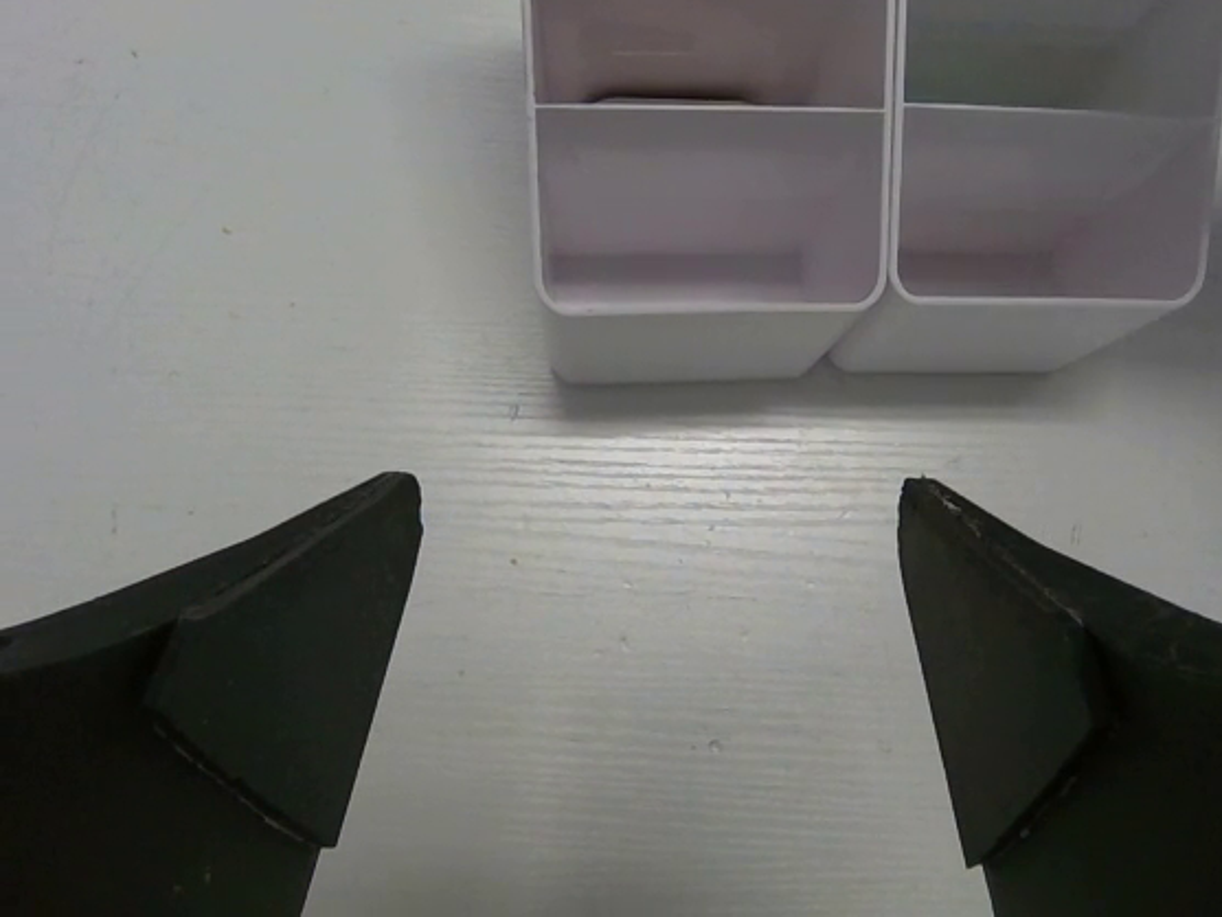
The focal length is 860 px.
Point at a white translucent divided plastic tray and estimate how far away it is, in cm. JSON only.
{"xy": [1001, 71], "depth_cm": 29.1}
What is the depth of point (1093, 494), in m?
0.30
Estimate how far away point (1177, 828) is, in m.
0.07
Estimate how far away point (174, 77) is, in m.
0.31
